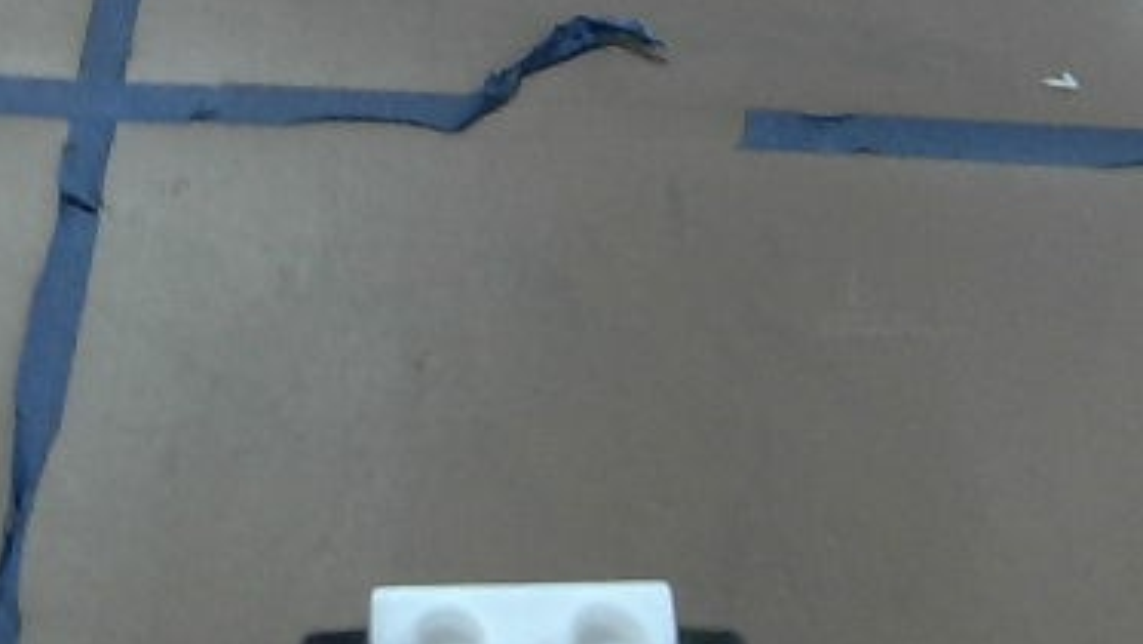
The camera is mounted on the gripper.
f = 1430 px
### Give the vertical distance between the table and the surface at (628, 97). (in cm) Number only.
0.0

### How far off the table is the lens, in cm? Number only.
24.6

